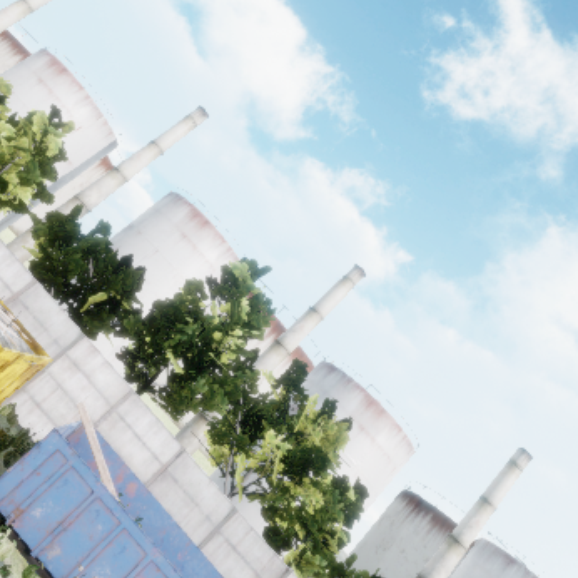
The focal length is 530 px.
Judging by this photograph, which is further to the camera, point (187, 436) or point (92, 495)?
point (187, 436)

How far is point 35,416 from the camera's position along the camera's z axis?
796 inches

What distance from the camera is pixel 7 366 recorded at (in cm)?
1485

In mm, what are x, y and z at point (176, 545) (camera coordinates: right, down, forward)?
(-3601, 7961, 17856)

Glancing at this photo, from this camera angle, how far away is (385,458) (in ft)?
174

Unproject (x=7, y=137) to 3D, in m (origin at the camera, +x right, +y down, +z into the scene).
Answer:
(-12.31, -6.66, 22.49)

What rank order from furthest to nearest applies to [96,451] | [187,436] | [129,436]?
1. [187,436]
2. [129,436]
3. [96,451]

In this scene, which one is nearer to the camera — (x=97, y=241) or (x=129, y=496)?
(x=129, y=496)

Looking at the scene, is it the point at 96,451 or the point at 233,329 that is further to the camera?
the point at 233,329

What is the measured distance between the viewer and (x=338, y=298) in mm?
53826

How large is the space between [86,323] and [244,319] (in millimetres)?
7188

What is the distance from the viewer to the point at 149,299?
50977mm

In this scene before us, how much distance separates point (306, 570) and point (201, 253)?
105ft

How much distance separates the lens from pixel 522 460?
56414 millimetres

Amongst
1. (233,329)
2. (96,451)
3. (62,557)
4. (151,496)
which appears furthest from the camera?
(233,329)

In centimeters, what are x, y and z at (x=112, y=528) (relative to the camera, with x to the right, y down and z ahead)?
(-433, 575, 1372)

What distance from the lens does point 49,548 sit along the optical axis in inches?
528

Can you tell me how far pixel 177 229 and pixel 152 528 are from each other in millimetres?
37754

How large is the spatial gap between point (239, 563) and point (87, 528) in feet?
28.3

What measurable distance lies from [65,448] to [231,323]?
10850mm

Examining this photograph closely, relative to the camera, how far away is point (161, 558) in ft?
45.2

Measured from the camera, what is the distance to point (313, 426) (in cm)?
2526

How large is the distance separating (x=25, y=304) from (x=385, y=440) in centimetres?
3964
